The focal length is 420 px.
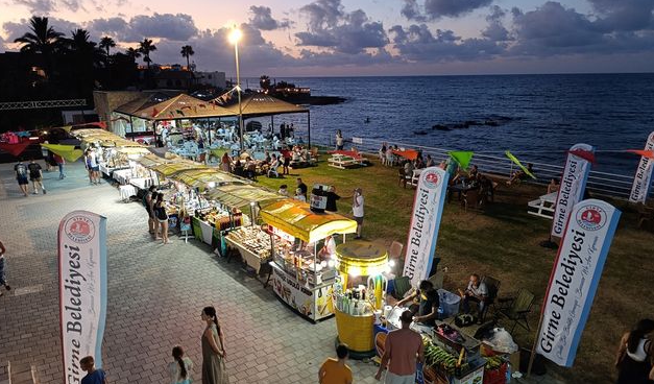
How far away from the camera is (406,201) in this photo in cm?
1894

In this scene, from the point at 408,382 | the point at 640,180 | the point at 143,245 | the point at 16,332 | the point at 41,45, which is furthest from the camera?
the point at 41,45

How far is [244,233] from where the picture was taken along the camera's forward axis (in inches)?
503

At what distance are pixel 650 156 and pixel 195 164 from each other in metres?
17.9

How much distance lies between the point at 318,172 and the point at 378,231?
1100 cm

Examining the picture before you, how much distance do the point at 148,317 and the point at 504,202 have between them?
595 inches

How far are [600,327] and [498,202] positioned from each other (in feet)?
32.8

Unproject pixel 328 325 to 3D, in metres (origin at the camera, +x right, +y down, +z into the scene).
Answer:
(0.02, 2.97, 9.40)

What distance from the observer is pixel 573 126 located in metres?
66.8

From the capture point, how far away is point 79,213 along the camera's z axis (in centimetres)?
600

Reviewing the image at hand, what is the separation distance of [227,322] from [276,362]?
6.30ft

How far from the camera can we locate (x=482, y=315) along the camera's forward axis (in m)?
9.26

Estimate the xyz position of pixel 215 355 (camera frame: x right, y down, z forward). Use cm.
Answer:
(-171, 251, 647)

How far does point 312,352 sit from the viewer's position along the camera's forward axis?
8.39m

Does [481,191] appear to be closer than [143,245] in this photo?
No

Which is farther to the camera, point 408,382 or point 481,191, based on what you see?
point 481,191

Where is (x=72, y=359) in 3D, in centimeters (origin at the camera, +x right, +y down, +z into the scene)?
(-373, 246, 618)

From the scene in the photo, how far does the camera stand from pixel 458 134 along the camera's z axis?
65265mm

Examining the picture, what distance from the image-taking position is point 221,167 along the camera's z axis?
73.0 feet

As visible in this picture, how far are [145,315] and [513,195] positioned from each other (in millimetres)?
16608

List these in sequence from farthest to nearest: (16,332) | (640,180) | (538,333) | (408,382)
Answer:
(640,180) → (16,332) → (538,333) → (408,382)

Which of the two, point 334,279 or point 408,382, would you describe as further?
point 334,279

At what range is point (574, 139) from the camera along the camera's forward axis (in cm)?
5635
